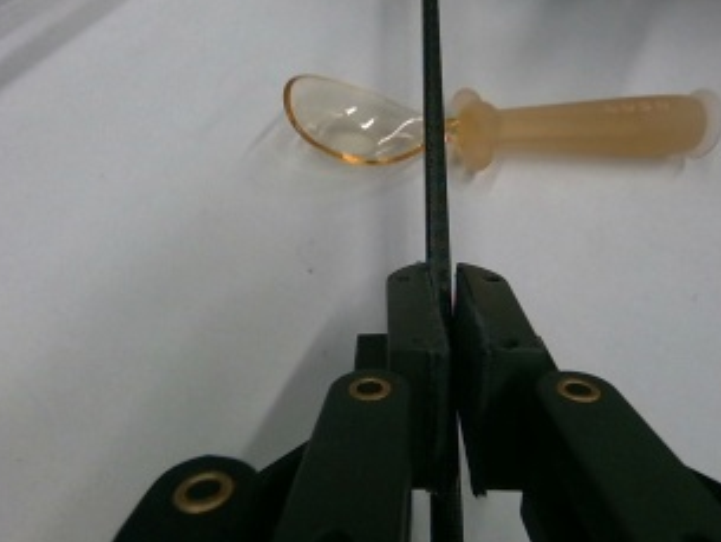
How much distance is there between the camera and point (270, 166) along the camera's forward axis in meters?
0.146

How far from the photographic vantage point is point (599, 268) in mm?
137

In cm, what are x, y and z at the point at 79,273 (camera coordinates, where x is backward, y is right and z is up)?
(-12.8, -6.7, -0.1)

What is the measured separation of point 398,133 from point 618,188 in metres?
0.069

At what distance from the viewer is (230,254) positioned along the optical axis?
133 millimetres

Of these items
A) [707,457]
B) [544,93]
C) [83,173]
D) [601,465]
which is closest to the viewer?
[601,465]

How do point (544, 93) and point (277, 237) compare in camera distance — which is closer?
point (277, 237)

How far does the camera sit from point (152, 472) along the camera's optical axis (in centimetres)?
10.8

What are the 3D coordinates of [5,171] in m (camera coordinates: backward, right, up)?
(-0.140, -0.092, 0.026)

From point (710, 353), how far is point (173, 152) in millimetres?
154

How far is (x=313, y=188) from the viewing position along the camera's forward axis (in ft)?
0.471

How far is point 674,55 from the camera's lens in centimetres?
18.2

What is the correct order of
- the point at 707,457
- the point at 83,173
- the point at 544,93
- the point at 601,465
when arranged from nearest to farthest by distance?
the point at 601,465
the point at 707,457
the point at 83,173
the point at 544,93

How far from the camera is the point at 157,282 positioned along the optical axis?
0.128 meters

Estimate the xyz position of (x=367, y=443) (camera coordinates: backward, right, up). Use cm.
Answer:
(-5.9, 0.1, -2.0)

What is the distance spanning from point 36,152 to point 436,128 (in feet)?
0.351

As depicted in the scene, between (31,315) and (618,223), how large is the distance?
0.504 feet

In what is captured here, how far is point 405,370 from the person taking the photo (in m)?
0.075

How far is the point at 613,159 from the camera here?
0.507 ft

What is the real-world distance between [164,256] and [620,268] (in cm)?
12.1

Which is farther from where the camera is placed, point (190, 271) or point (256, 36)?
point (256, 36)

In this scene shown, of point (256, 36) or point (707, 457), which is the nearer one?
point (707, 457)

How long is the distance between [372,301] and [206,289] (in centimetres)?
4.0
